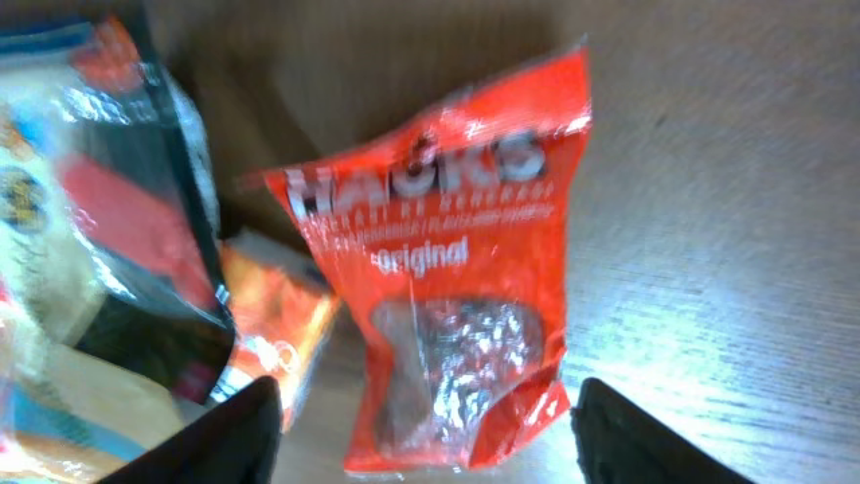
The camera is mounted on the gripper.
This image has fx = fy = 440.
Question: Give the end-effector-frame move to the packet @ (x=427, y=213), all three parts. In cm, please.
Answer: right: 0.0 / up: 2.1 / forward: 6.1

